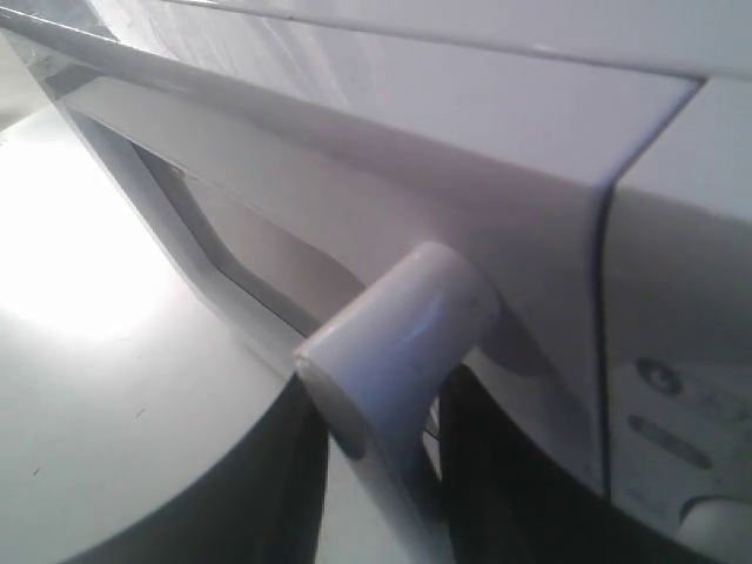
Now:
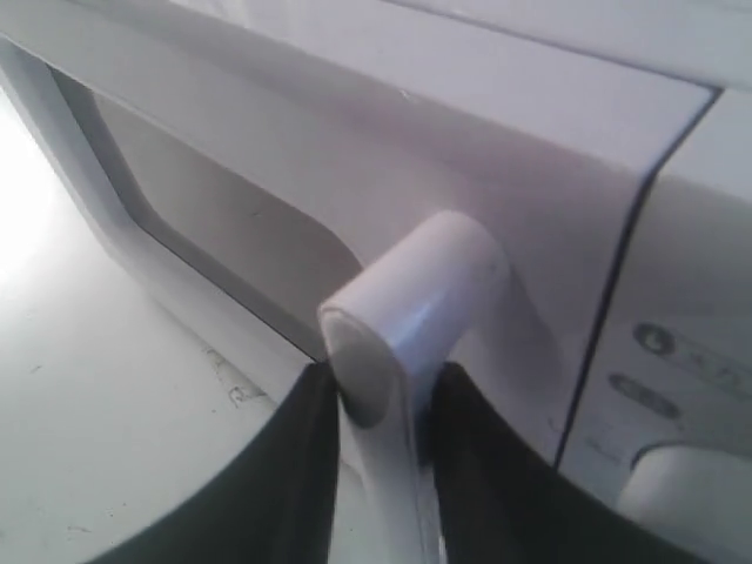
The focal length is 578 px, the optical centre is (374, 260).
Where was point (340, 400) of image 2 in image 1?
moved
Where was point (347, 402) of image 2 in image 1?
moved
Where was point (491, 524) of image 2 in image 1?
on the gripper
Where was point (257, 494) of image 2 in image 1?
on the gripper
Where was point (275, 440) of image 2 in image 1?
on the gripper
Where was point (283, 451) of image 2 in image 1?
on the gripper
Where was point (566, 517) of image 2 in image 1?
on the gripper
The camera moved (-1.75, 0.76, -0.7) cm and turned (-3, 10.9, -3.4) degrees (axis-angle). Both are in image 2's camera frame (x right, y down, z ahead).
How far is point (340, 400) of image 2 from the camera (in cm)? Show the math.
Match in image 1: it moved, so can't triangulate
Depth by eye ≈ 11.7 cm
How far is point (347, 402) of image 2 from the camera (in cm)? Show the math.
Match in image 1: it moved, so can't triangulate
Depth by eye ≈ 11.6 cm
